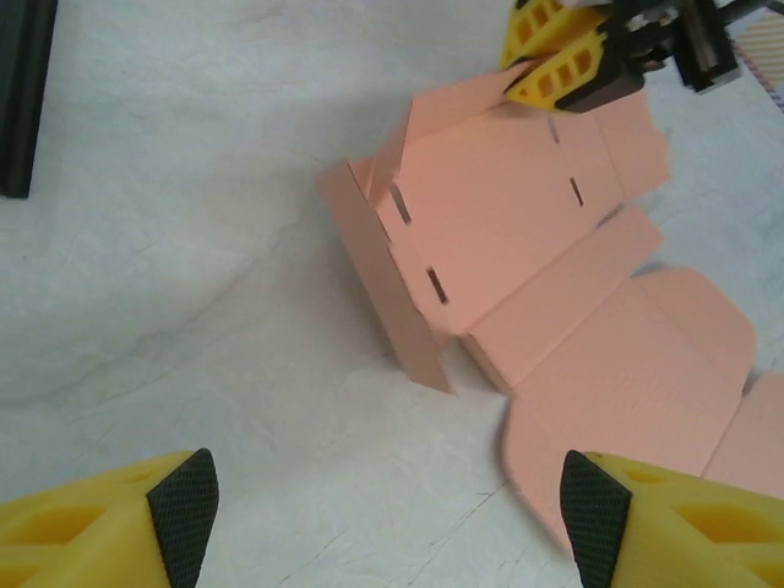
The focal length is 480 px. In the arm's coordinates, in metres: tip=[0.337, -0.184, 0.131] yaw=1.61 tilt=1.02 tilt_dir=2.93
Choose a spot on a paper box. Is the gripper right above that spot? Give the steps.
Paper box: at (515, 208)
Spot straight below the gripper: (277, 522)
Error right in the picture ≈ 0.116 m
Error up in the picture ≈ 0.167 m
Picture right, in the arm's axes = (cos(yaw), sin(yaw)) = (cos(1.61), sin(1.61)) = (-0.039, 0.999)
Picture up, in the arm's axes = (-sin(yaw), cos(yaw)) = (-0.999, -0.039)
Move = error right · picture right + error up · picture up = 0.116 · (-0.039, 0.999) + 0.167 · (-0.999, -0.039) = (-0.171, 0.109) m
Goal = tip + move = (0.337, -0.184) + (-0.171, 0.109) = (0.166, -0.075) m
Length of the move = √((-0.171)² + 0.109²) = 0.203 m
Lined up (within 0.02 m)? 0.203 ≥ 0.02, so no
